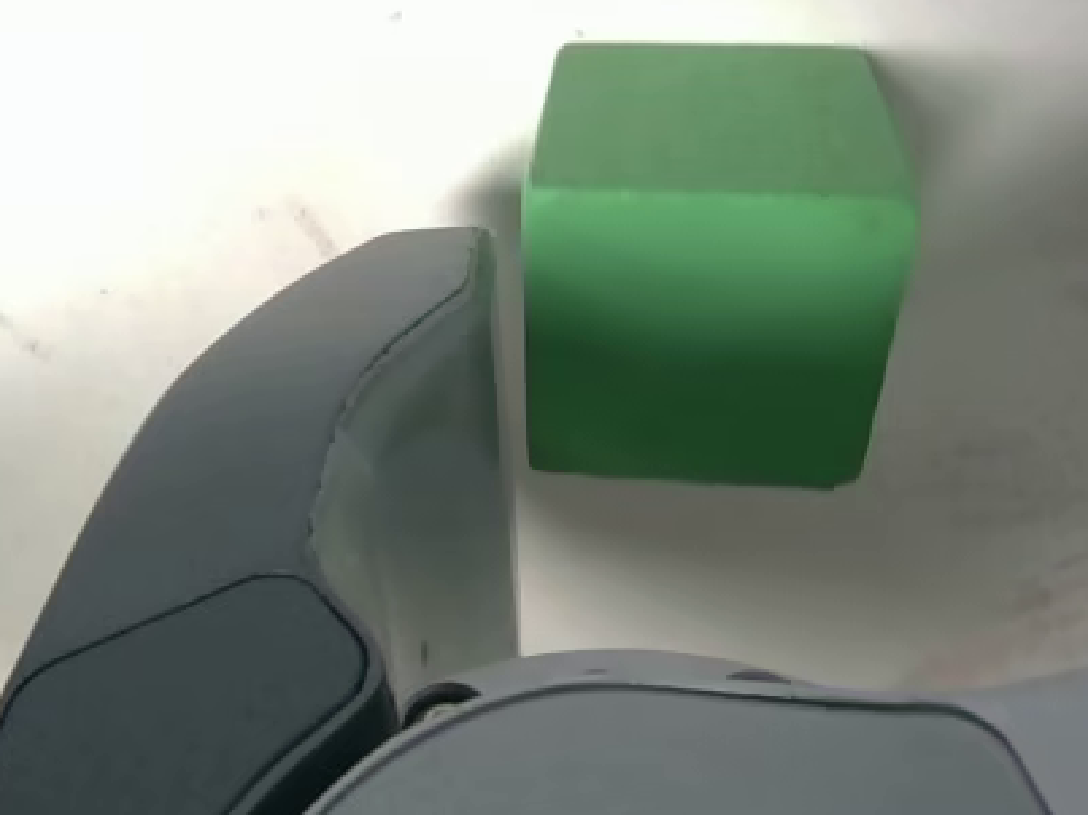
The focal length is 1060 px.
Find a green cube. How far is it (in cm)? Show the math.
Position in the image: (719, 198)
Edge pixels: (524, 263), (907, 268)
Size in the image = √((907 - 524)² + (268 - 263)²) = 383 px
Real size ≈ 3.8 cm
Depth = focal length · real size / size in the image = 1060 · 3.8 / 383 = 10.5 cm
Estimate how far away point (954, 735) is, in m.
0.056
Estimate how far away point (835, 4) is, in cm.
13.0
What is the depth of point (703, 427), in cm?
11.5
